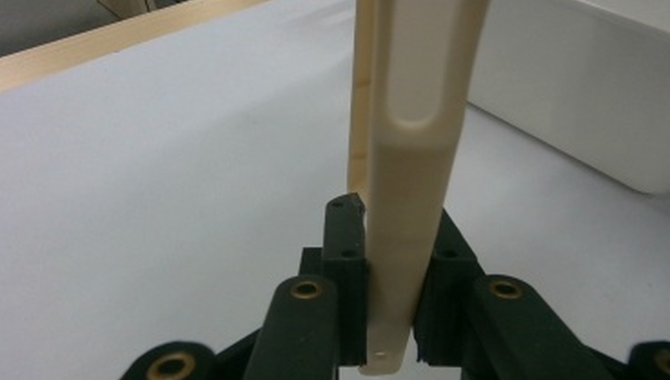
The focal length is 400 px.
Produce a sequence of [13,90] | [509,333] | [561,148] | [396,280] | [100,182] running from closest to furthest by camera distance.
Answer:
1. [509,333]
2. [396,280]
3. [100,182]
4. [561,148]
5. [13,90]

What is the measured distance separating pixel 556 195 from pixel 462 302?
21.1cm

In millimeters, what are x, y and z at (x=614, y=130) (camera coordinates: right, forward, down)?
(170, 234, -37)

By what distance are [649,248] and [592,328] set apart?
0.074 metres

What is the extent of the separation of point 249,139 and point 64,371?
0.166 meters

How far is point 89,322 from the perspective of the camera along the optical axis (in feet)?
0.612

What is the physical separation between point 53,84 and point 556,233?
0.374 m

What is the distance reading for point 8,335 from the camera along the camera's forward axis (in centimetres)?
18.2

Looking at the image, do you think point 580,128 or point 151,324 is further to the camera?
point 580,128

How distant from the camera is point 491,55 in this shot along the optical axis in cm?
26.6

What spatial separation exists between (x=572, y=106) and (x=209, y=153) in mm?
236

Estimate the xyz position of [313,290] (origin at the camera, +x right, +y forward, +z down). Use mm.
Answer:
(-4, 75, 19)

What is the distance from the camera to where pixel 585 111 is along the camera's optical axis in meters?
0.240

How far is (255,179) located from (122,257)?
0.086 meters

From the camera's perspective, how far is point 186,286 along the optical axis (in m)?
0.201

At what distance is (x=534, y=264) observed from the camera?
0.215m

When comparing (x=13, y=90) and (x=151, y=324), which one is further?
(x=13, y=90)

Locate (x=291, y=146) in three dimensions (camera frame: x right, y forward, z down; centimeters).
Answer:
(-3.0, 27.4, -3.0)

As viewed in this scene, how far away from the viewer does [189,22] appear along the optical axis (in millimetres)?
417

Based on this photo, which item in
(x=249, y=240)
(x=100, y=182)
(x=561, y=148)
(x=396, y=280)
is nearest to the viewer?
(x=396, y=280)

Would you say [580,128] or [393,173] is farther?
[580,128]

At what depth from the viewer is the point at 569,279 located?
209mm

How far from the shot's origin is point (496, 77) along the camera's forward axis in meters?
0.272
